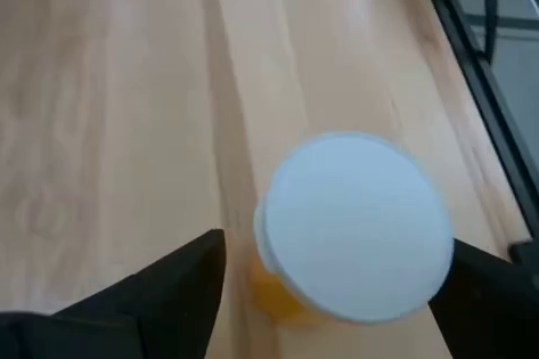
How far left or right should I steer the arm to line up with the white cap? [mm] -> right 3 mm
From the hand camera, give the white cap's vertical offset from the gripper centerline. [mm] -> up 20 mm
